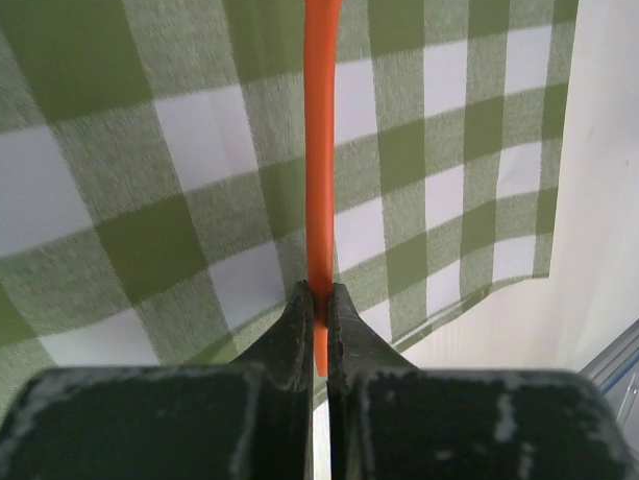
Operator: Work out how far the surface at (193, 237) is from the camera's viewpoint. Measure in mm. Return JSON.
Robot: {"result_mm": 120}
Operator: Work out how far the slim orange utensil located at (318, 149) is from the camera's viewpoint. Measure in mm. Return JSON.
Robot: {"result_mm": 106}
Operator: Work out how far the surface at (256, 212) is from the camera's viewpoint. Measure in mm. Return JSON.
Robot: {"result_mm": 130}
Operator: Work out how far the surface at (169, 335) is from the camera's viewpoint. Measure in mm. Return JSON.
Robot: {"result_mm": 126}
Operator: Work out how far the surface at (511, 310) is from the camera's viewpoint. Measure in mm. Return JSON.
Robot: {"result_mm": 257}
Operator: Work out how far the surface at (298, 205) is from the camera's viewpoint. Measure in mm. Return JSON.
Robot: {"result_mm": 138}
